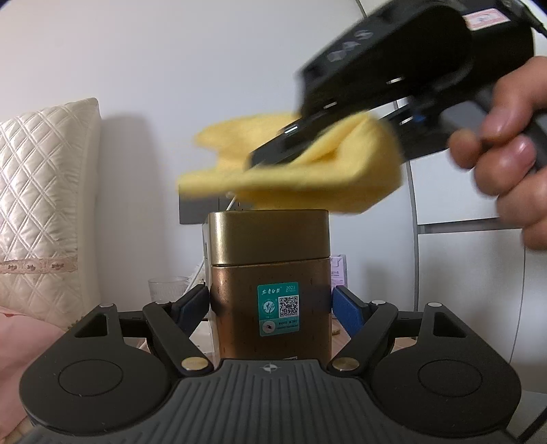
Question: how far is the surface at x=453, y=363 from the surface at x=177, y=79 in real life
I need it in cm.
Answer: 76.9 cm

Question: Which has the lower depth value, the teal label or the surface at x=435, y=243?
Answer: the teal label

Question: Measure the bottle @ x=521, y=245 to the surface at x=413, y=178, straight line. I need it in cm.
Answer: The camera can't see the bottle from here.

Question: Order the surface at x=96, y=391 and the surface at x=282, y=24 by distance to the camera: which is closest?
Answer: the surface at x=96, y=391

